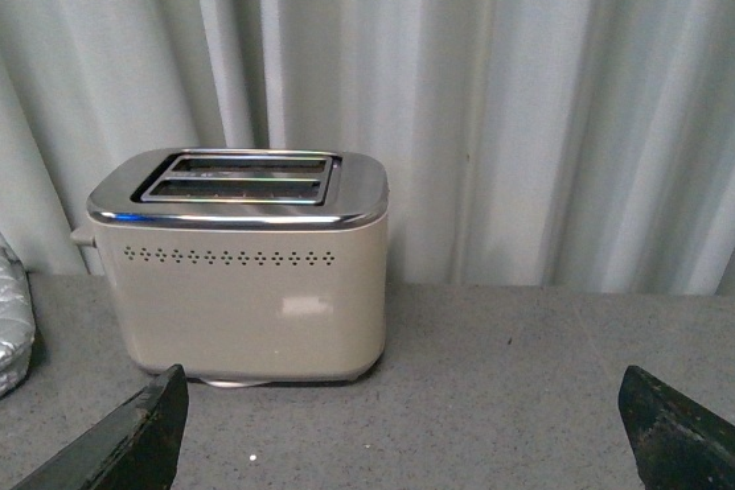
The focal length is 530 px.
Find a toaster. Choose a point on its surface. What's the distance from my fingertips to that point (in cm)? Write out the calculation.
Where the fingertips would meet: pixel (391, 379), depth: about 10.0 cm
Toaster: pixel (245, 255), depth: about 41.4 cm
Forward = object depth - fingertip depth = 41.4 - 10.0 = 31.4 cm
Right of the fingertips: about -9.0 cm
Down from the fingertips: about -2.7 cm
Total distance = sqrt(forward^2 + right^2 + down^2) = sqrt(31.4^2 + (-9.0)^2 + (-2.7)^2) = 32.8 cm
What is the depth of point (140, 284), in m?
0.44
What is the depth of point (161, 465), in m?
0.09
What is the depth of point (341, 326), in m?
0.45
